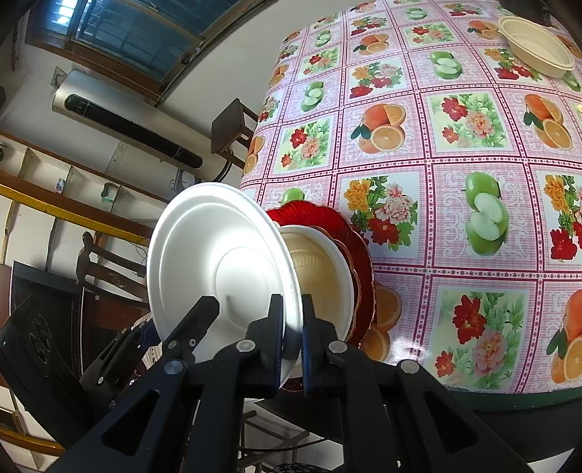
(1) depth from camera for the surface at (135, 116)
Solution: Approximately 129.1 centimetres.
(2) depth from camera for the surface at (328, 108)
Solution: Approximately 33.7 centimetres.
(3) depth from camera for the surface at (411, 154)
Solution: Approximately 23.2 centimetres.
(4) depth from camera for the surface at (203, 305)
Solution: Approximately 14.4 centimetres.
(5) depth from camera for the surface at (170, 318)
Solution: Approximately 15.5 centimetres.
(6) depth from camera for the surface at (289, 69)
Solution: Approximately 44.2 centimetres.
